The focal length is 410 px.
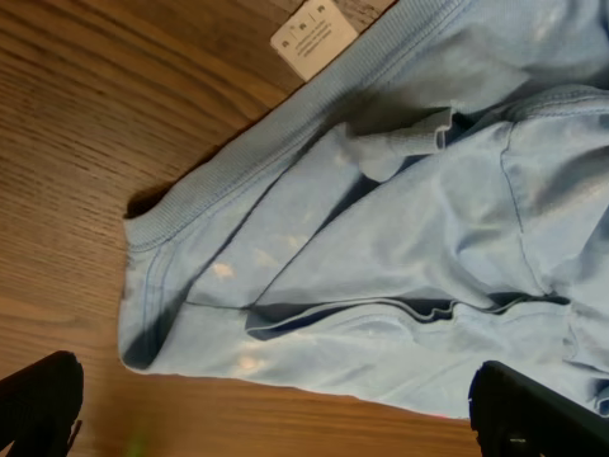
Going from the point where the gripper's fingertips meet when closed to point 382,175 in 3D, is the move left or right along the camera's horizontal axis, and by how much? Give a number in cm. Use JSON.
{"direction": "right", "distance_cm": 4.0}

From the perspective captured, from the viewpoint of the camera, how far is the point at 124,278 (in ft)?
0.691

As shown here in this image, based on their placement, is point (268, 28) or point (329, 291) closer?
point (268, 28)

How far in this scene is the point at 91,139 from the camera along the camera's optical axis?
0.167 m

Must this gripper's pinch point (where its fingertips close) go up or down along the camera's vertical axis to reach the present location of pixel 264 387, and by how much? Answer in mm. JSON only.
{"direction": "down", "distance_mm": 77}

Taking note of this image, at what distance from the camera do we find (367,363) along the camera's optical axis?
0.893ft

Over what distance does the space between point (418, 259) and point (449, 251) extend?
0.070 ft

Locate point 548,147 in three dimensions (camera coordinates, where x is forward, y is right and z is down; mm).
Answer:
(178, 102, -34)

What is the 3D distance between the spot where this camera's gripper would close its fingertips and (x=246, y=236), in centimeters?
11.2

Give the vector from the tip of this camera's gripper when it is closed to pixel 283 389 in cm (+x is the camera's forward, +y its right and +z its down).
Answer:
(19.3, -0.8, 7.9)

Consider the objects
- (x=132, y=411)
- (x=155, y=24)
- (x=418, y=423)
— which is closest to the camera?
(x=155, y=24)

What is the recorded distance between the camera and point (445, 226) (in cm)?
21.7

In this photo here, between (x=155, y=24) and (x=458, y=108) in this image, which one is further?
(x=458, y=108)

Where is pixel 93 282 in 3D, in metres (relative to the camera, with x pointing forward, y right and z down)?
(0.210, -0.111, 0.028)

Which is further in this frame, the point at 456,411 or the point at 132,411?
the point at 456,411

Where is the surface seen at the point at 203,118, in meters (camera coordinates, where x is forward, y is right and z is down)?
(0.169, -0.042, -0.046)

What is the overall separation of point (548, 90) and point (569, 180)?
0.045 meters

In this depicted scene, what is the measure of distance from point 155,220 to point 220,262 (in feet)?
0.131

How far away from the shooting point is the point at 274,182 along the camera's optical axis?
0.191 m

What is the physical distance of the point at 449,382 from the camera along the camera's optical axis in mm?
299

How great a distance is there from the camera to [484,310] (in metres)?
0.253

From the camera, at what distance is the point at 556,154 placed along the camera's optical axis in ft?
0.593

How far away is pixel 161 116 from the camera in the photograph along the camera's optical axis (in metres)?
0.166

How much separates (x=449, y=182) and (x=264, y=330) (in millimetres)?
125

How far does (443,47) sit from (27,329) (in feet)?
0.833

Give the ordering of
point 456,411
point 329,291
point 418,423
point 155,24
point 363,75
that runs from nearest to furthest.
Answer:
point 155,24 → point 363,75 → point 329,291 → point 456,411 → point 418,423

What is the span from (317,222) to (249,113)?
0.063m
